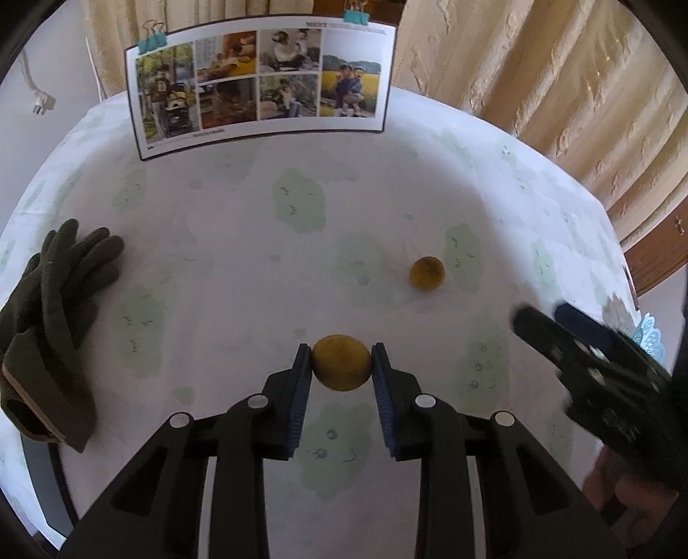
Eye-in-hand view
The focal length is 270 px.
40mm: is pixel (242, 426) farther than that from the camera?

Yes

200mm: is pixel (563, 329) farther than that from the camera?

No

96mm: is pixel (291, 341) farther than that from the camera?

Yes

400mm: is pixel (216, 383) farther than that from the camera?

No

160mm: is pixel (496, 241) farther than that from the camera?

Yes

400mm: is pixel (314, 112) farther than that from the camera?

No

